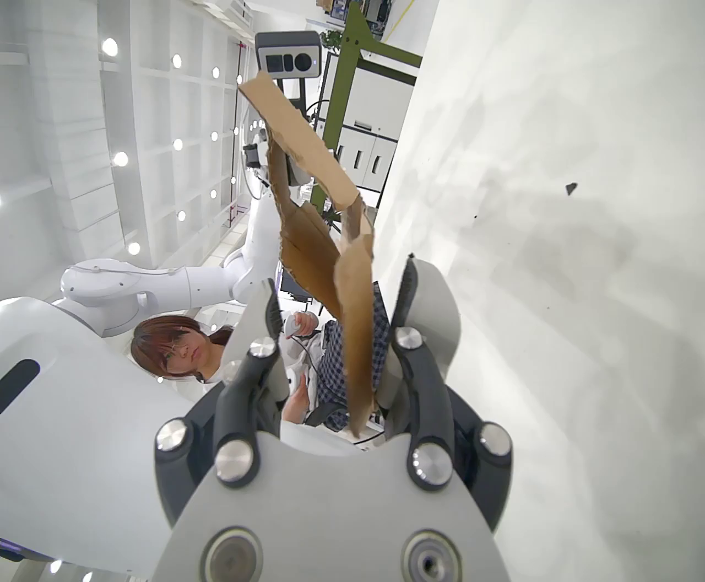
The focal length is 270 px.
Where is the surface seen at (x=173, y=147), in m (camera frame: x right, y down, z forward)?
(-3.192, -2.510, 4.772)

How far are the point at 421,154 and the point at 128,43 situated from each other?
5515 mm

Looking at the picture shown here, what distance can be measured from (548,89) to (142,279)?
0.62 meters

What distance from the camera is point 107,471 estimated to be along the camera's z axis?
260 mm

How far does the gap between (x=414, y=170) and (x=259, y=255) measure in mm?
333

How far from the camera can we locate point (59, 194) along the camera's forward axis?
133.45 inches

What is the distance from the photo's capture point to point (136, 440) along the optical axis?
29.3cm

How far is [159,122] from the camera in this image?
4.34 meters

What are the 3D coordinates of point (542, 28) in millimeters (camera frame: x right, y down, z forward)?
(168, -211, 191)

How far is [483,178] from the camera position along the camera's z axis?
25.3cm

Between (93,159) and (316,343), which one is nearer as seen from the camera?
(316,343)

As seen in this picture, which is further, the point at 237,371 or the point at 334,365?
the point at 334,365

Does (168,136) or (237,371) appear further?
(168,136)

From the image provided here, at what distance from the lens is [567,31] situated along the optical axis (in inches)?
6.53

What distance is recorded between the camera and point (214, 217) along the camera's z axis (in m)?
6.51

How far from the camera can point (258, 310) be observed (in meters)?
0.10

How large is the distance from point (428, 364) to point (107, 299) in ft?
1.83
